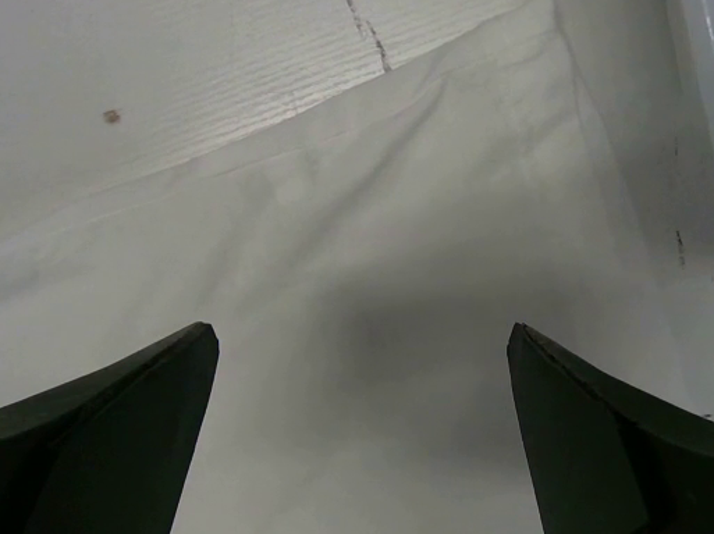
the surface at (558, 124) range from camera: 19.9cm.
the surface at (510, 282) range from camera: 21.1cm.
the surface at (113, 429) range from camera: 9.6cm.
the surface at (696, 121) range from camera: 19.1cm.
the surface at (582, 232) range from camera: 20.4cm.
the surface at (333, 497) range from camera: 23.8cm.
